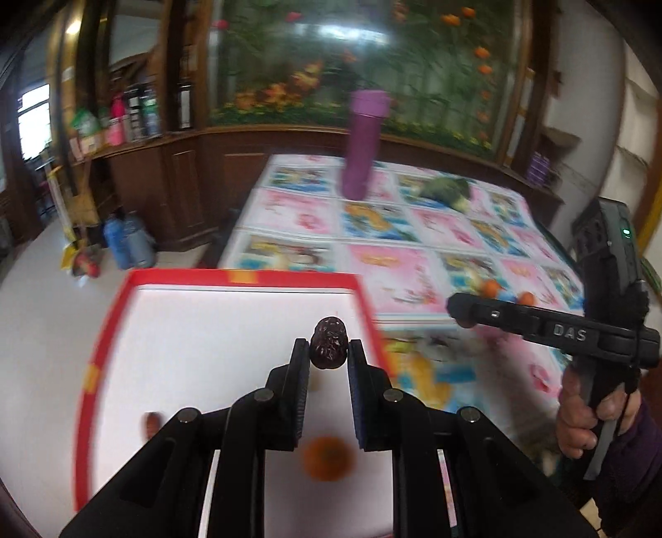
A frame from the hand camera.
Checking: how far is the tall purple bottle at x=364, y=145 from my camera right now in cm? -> It's about 41.4 cm away.
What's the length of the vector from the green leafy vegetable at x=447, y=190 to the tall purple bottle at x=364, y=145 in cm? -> It's about 23.6 cm.
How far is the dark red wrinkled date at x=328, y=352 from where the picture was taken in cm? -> Depth: 12.0 cm.
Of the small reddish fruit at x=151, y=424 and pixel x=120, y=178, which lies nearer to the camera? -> Pretty sure it's the small reddish fruit at x=151, y=424.
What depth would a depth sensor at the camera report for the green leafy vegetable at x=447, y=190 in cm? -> Roughly 51.8 cm.
